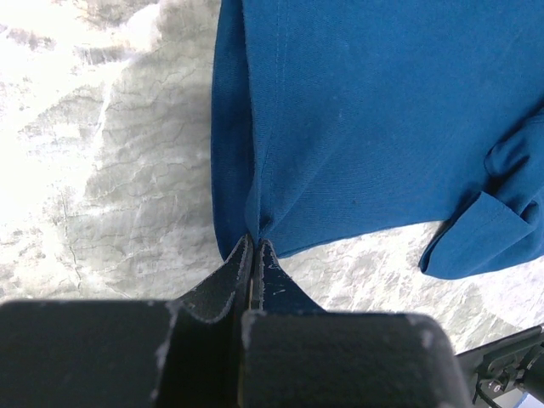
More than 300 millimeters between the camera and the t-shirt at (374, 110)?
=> No.
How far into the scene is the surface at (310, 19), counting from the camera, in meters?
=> 0.164 meters.
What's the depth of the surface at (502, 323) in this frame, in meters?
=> 0.375 meters.
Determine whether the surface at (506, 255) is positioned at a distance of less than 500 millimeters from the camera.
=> Yes.
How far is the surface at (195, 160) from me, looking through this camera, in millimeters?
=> 166 millimeters.
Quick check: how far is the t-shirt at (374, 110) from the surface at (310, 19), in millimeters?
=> 67 millimeters.
